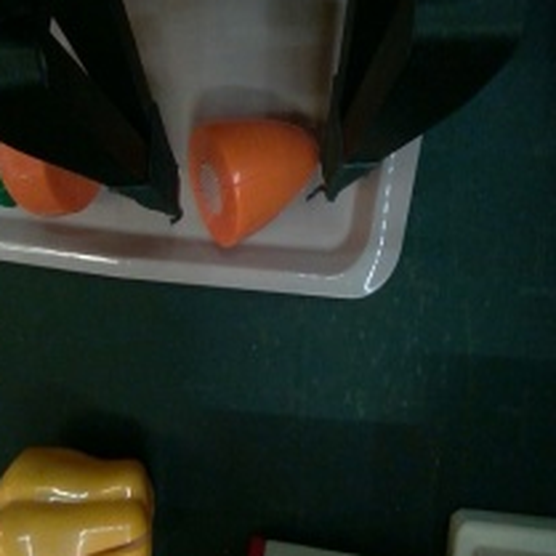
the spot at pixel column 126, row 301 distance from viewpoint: 179 mm
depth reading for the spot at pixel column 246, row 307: 178 mm
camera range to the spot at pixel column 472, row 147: 165 mm
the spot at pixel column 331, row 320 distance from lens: 178 mm
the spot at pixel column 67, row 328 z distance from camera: 181 mm
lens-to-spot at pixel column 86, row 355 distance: 182 mm
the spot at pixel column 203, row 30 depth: 157 mm
